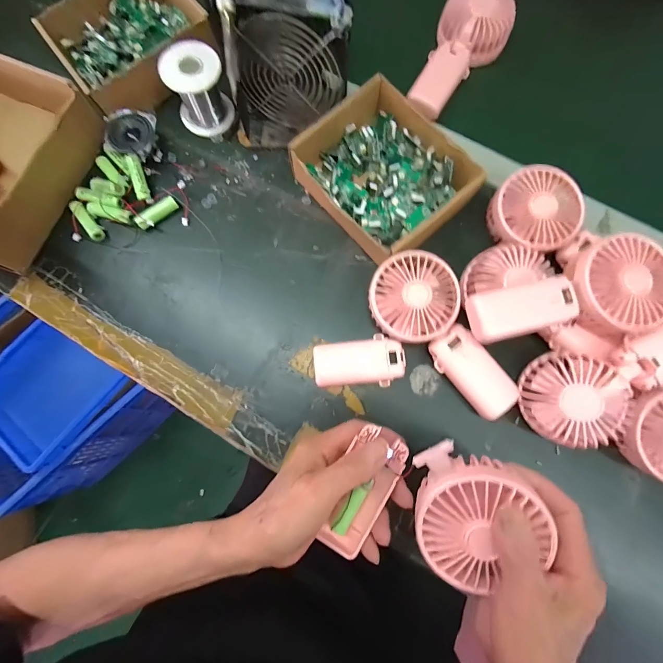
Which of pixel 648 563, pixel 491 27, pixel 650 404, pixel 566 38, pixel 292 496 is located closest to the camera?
pixel 292 496

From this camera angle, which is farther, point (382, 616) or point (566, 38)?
point (566, 38)

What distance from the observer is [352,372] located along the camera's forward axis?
1.136 feet

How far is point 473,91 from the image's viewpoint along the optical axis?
2.269ft

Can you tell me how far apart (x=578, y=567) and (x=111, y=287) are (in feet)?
1.597

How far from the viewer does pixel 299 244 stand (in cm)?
38.3

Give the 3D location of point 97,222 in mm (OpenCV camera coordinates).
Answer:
(-270, -126, 383)

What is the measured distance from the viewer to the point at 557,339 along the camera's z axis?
33.8cm

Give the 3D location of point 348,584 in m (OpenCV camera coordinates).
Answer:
(0.017, 0.258, 0.338)

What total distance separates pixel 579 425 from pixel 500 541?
15.1 centimetres

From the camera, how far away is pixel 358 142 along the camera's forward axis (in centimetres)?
38.3

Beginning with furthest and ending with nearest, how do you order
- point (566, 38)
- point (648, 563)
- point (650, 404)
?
point (566, 38)
point (648, 563)
point (650, 404)

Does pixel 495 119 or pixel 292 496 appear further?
pixel 495 119

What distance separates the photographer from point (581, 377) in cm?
29.9

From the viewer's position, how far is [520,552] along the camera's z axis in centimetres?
20.6

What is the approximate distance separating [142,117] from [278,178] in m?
0.166

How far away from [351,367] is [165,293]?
23.0 centimetres

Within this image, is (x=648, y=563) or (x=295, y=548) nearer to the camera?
(x=295, y=548)

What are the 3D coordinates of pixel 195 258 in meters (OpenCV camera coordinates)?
(-0.158, -0.084, 0.384)

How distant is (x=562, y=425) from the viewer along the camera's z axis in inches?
11.88

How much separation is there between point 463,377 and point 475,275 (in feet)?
0.344

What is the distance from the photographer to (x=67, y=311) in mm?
368

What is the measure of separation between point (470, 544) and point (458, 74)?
1.631ft
